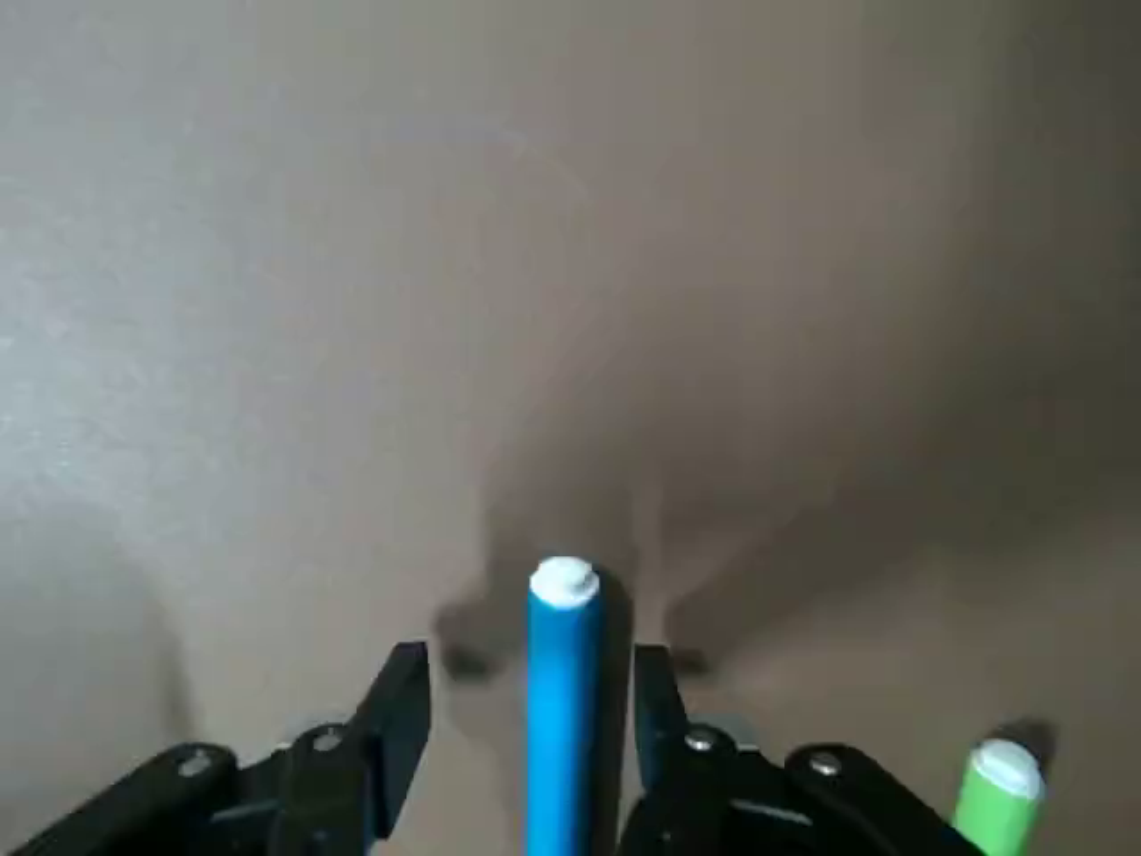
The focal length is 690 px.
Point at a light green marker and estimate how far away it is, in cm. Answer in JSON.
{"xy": [1004, 785], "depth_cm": 16.3}
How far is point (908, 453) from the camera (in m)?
0.149
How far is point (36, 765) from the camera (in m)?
0.167
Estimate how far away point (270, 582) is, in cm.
15.4
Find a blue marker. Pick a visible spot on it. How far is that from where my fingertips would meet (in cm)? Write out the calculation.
Where the fingertips would meet: pixel (535, 673), depth ≈ 15.6 cm
Blue marker: pixel (564, 605), depth ≈ 14.1 cm
Forward = object depth - fingertip depth = 14.1 - 15.6 = -1.5 cm
Right of the fingertips ≈ 0.7 cm
Down from the fingertips ≈ -1.9 cm
Total distance = √(forward² + right² + down²) = √((-1.5)² + 0.7² + (-1.9)²) = 2.5 cm
